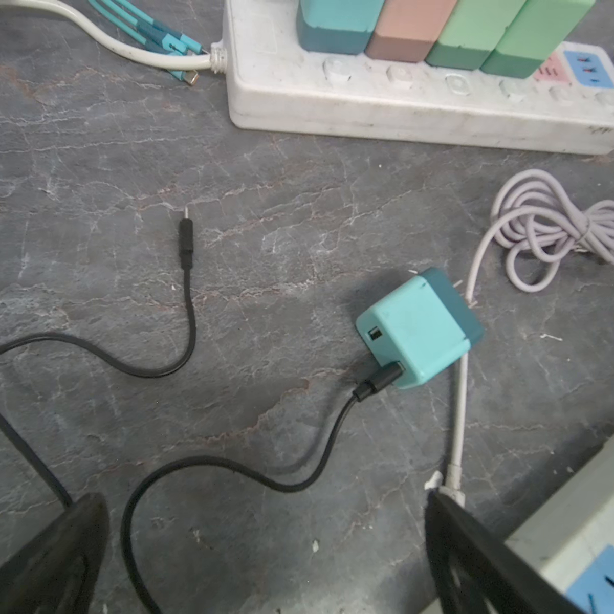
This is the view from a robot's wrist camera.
### Judging by depth from the camera, is the long power strip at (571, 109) closer or farther than the teal plug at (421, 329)?
farther

### From the camera's view, does the teal plug sit to the right or to the left of the long power strip?
left

### As seen in the frame, should the teal plug be carried up or down to reach the long power strip?
up

